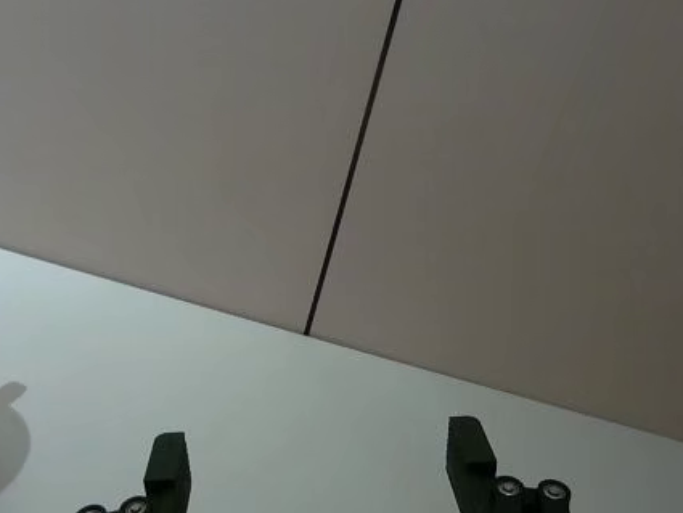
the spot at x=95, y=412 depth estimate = 39.7 cm
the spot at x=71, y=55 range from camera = 43.4 cm
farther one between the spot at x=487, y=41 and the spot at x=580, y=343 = The spot at x=580, y=343
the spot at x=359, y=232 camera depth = 47.2 cm
